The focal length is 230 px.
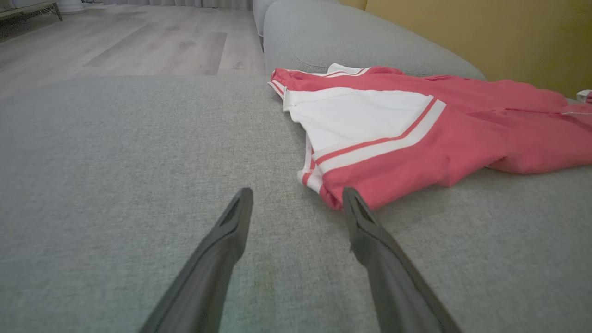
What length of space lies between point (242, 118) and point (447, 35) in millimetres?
923

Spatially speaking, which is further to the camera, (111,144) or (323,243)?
(111,144)

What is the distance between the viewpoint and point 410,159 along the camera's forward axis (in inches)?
5.88

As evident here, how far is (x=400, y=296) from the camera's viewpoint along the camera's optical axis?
0.060 meters

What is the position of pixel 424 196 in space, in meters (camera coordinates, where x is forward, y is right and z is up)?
(0.147, 0.084, -0.014)

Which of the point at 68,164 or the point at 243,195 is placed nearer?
the point at 243,195

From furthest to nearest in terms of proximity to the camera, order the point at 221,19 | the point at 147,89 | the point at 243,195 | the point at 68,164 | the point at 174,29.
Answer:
1. the point at 221,19
2. the point at 174,29
3. the point at 147,89
4. the point at 68,164
5. the point at 243,195

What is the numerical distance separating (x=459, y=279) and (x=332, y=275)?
0.216 feet

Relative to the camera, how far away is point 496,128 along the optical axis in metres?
0.202

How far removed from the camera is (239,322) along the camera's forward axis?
0.298 ft

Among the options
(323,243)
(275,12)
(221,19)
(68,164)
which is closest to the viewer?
(323,243)

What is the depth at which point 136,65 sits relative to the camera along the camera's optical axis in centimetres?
122.8

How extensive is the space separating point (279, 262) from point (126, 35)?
2.245 metres

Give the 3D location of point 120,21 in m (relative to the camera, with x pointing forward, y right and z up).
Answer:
(1.962, -1.594, 1.414)

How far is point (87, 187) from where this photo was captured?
13.2cm

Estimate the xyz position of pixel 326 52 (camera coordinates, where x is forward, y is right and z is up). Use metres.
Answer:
(0.509, 0.070, 0.282)

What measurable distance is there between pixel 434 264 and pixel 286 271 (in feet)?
0.251

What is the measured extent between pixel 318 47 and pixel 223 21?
2.266m

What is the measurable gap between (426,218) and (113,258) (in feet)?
0.552

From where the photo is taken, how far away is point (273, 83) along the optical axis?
24.0cm

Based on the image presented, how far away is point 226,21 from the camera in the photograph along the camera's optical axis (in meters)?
2.290

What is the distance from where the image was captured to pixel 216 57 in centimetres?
144.2

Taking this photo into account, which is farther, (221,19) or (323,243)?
(221,19)
